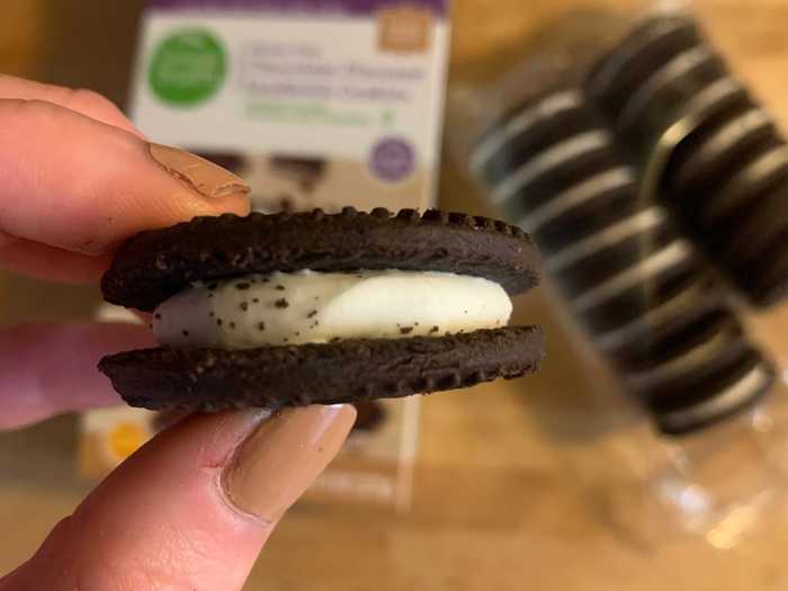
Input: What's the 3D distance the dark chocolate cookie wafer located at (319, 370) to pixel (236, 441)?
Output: Estimated: 2.6 cm.
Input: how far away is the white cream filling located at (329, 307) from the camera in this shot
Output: I'd estimate 14.2 cm.
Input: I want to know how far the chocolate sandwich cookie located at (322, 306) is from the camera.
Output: That's 14.2 cm.
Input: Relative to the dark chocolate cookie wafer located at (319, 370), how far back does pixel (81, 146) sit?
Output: My estimate is 3.0 cm.
